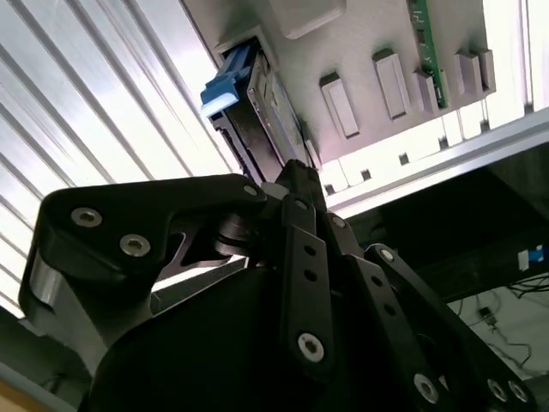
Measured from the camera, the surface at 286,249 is 91 millimetres away.
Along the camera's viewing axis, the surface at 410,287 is 108 millimetres out.
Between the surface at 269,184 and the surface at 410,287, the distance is 64 millimetres.
